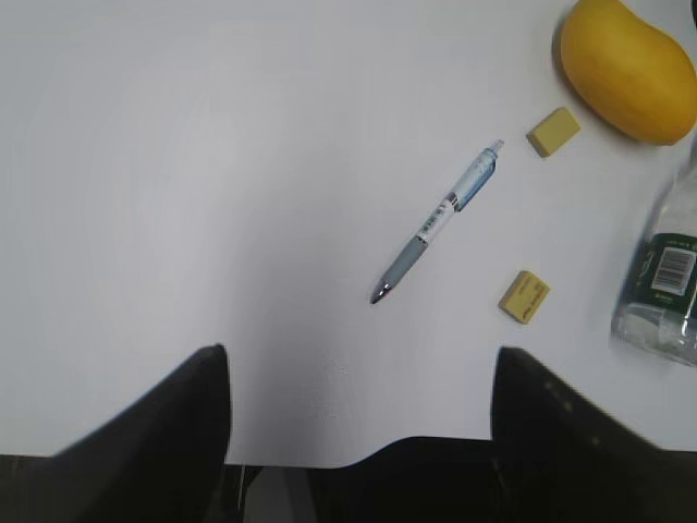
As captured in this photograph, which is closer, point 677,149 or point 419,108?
point 419,108

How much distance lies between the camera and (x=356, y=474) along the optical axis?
37.0 cm

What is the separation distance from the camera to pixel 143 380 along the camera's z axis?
341 mm

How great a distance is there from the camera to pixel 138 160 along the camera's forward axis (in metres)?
0.342

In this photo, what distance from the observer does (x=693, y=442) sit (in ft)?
1.371

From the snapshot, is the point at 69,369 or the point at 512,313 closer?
the point at 69,369

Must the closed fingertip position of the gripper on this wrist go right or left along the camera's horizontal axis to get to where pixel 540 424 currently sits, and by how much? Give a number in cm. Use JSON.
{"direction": "right", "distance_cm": 3.1}

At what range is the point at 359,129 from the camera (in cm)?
36.9

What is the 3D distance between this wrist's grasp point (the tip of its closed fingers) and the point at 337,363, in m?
0.249

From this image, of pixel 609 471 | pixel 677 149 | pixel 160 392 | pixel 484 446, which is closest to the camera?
pixel 609 471

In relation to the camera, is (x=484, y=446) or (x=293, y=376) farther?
(x=484, y=446)

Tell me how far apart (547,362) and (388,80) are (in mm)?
234

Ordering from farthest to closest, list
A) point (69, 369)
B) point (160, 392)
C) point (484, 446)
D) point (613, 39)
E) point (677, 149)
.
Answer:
point (677, 149) → point (484, 446) → point (613, 39) → point (69, 369) → point (160, 392)

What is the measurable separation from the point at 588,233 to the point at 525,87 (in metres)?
0.118

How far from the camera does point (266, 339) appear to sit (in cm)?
35.6

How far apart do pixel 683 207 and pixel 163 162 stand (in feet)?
1.168

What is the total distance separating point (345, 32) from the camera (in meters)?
0.368

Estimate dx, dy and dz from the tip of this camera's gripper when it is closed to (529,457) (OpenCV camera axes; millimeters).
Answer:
(31, 8, -22)

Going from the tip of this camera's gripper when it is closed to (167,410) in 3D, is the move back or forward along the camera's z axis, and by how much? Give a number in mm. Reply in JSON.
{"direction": "back", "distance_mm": 31}

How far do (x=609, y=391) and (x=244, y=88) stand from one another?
342mm

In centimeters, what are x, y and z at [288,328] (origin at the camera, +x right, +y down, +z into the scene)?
(-4.1, 5.8, 35.8)

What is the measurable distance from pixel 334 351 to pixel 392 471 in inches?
3.74

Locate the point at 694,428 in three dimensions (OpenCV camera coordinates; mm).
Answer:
(268, 145, 418)

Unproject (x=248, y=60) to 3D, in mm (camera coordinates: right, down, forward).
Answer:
(-66, -120, 356)

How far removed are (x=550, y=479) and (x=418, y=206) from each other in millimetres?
294

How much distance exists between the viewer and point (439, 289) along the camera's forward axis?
37.9cm

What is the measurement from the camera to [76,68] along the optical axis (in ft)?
1.103
